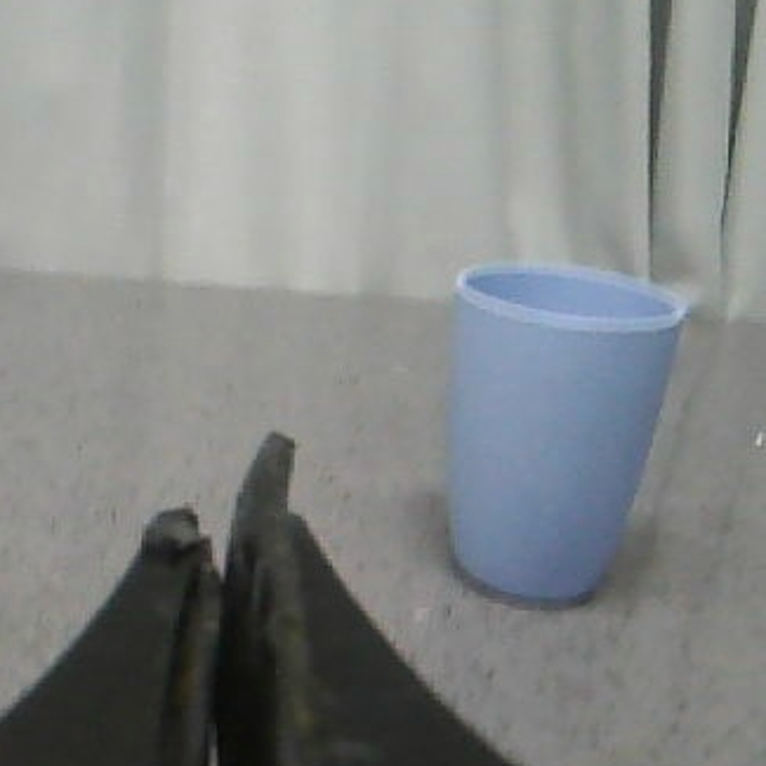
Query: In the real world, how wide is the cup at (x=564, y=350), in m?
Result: 0.067 m.
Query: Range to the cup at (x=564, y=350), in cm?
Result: 37.4 cm.
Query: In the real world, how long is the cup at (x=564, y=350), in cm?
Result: 12.5 cm.
